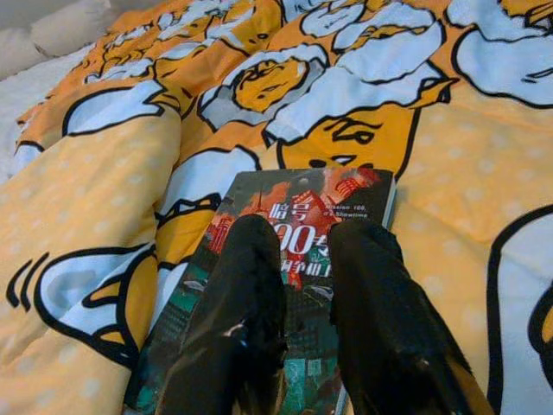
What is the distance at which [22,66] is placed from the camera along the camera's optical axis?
106.6 cm

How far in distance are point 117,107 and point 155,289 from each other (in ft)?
0.691

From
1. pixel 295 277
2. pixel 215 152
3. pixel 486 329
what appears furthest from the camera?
pixel 215 152

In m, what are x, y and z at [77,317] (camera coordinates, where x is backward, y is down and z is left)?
(-0.228, 0.073, 0.131)

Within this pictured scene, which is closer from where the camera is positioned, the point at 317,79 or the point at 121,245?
the point at 121,245

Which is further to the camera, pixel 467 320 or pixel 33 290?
pixel 33 290

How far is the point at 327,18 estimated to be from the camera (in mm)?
535

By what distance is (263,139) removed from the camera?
349mm

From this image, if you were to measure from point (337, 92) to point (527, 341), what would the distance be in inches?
10.86

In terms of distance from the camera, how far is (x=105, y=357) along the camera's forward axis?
0.215 metres

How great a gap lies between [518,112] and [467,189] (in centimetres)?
8.7

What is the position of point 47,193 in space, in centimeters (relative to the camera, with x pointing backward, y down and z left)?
(-31.6, -1.1, 20.8)

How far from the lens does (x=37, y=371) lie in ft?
0.684

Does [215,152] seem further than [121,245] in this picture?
Yes

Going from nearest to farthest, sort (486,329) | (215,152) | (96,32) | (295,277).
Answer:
(486,329), (295,277), (215,152), (96,32)

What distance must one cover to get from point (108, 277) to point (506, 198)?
268 millimetres

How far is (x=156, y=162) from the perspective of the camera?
31.3cm

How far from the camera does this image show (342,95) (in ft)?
1.170

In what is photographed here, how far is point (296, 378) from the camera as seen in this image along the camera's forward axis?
18.4cm

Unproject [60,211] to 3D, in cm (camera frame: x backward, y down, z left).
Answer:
(-28.9, 0.5, 18.0)

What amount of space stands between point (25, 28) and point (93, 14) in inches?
11.19

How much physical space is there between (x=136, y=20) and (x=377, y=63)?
33.39 inches

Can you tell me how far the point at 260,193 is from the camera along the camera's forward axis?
0.947 ft
